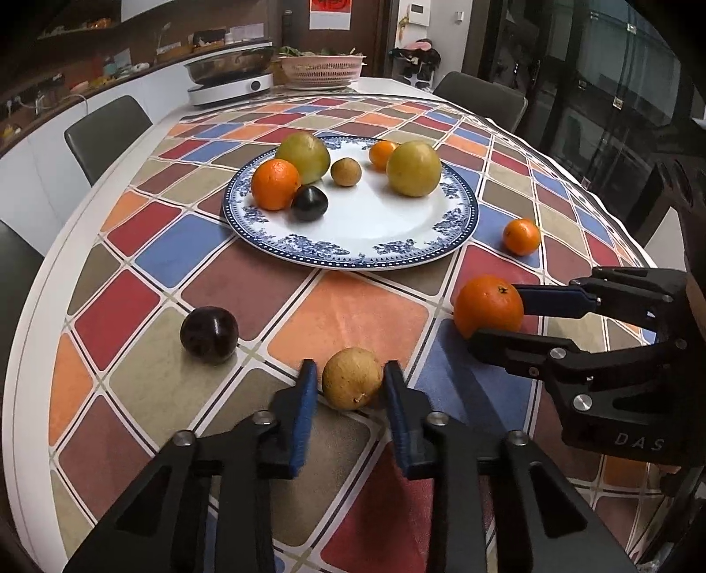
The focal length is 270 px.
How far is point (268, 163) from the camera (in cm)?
17.8
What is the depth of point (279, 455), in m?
0.066
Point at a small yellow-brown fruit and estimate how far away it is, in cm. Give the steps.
Location: (352, 385)
Edges: (321, 378), (382, 378)
Size in the image = 382 - 321 = 61 px
Actual size ≈ 2.5 cm
Distance = focal length · actual size / size in the image = 270 · 2.5 / 61 = 11.1 cm
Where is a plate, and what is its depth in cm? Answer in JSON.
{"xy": [353, 260], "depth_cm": 15.8}
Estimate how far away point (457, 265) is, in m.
0.179
